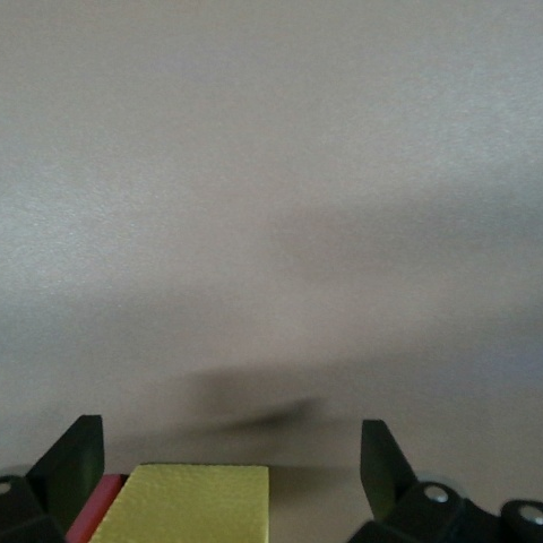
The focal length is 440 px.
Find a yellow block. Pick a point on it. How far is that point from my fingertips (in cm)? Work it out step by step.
Where the fingertips would meet: pixel (232, 442), depth ≈ 16.4 cm
Yellow block: pixel (167, 502), depth ≈ 16.7 cm
Ahead = object depth - fingertip depth = 16.7 - 16.4 = 0.3 cm
Right of the fingertips ≈ -2.5 cm
Down from the fingertips ≈ 2.5 cm
Total distance = √(ahead² + right² + down²) = √(0.3² + (-2.5)² + 2.5²) = 3.5 cm
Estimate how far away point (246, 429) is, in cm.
19.0
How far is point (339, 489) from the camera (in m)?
0.19
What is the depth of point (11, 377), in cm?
19.3
